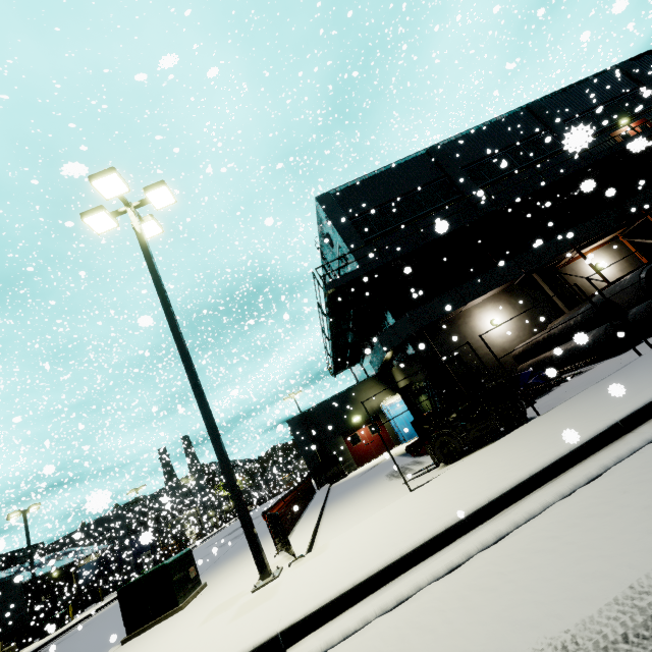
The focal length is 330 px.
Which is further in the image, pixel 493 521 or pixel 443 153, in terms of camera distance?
pixel 443 153

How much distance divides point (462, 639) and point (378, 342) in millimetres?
14997

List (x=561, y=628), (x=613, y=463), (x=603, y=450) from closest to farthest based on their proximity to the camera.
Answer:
1. (x=561, y=628)
2. (x=613, y=463)
3. (x=603, y=450)

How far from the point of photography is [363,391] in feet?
78.3

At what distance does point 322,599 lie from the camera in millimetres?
3812

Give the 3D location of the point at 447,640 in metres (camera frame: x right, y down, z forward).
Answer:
(0.96, 2.48, 2.57)

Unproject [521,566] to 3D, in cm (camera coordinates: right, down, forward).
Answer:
(177, 218, 296)

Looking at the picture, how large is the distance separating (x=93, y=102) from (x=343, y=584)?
15.0 metres

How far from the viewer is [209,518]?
59844mm

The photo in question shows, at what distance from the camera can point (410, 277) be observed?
58.2 feet

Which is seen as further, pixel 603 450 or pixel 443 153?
pixel 443 153

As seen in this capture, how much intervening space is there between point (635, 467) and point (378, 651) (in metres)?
3.27

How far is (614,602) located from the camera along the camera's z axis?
210 centimetres

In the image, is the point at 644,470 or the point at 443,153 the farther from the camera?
the point at 443,153

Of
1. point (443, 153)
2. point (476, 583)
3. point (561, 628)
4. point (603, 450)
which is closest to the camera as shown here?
point (561, 628)

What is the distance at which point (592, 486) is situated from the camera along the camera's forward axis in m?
3.63

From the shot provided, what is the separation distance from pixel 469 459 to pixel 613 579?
15.1 ft

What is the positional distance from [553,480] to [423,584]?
6.88 ft

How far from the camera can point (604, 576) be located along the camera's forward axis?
7.70 feet

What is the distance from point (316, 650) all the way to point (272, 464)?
268 feet

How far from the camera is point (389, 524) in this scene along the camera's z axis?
17.6 ft

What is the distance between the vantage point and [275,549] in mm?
8688

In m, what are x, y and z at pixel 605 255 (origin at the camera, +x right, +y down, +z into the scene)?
(15.45, -3.91, 18.02)
